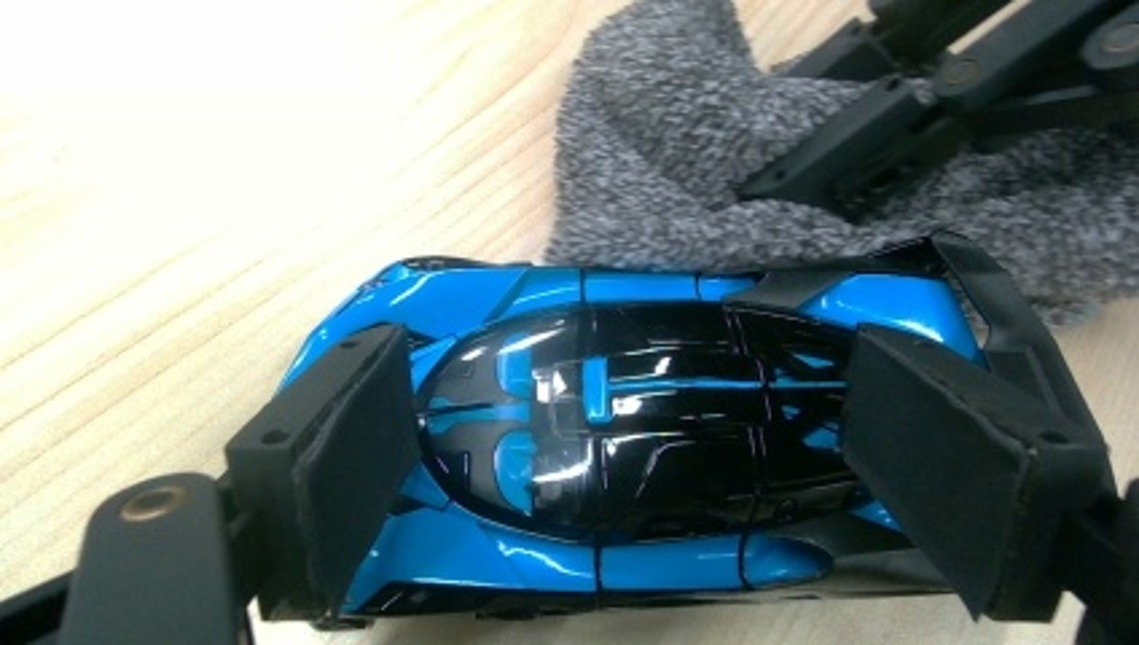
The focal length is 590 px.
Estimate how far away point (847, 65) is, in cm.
13.3
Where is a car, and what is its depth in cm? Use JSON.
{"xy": [629, 479], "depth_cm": 9.4}
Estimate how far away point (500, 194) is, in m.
0.160
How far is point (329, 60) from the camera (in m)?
0.180
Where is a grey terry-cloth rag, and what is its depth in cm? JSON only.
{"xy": [678, 119], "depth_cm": 13.0}
